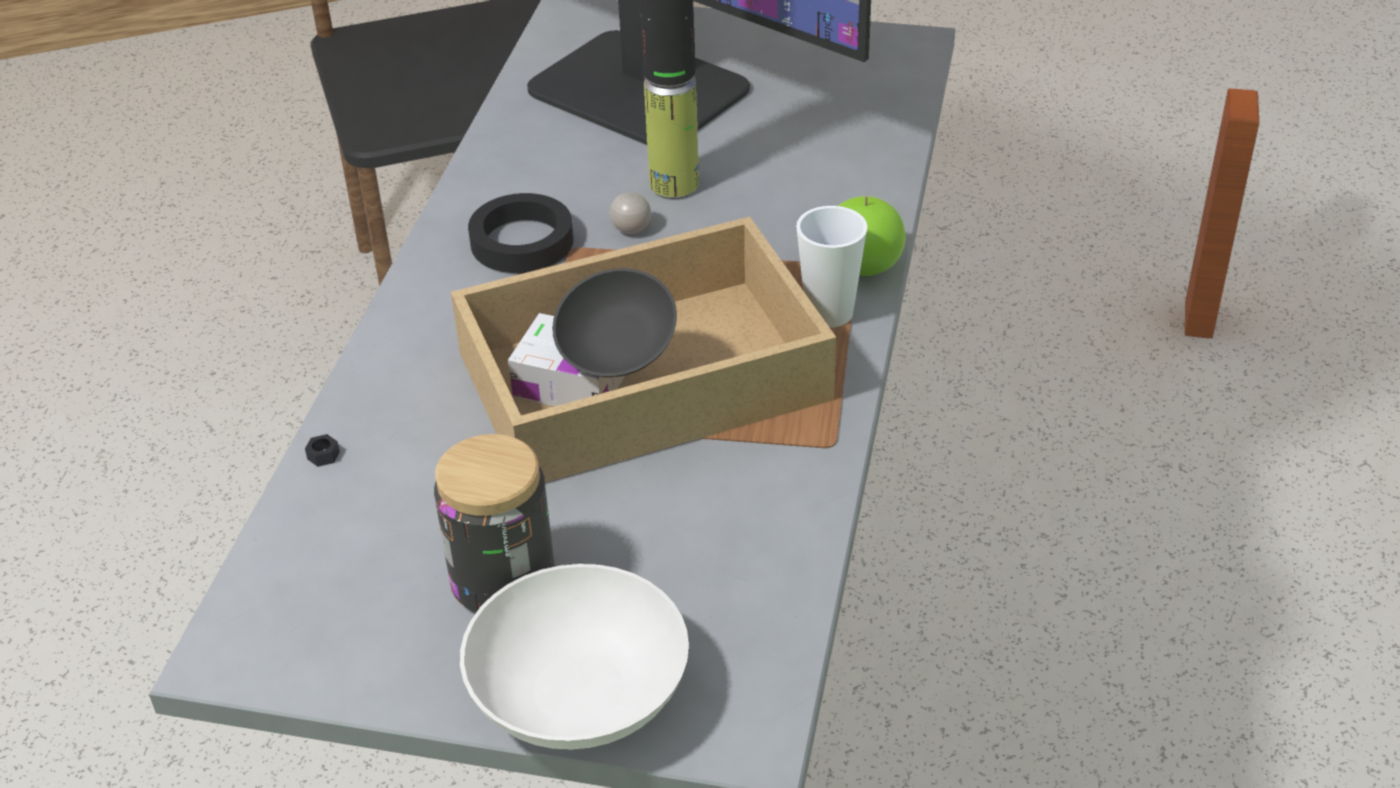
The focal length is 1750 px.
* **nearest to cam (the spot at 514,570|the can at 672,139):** spot at 514,570
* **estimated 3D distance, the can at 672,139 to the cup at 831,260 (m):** 0.27
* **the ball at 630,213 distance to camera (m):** 1.78
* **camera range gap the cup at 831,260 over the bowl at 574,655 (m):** 0.24
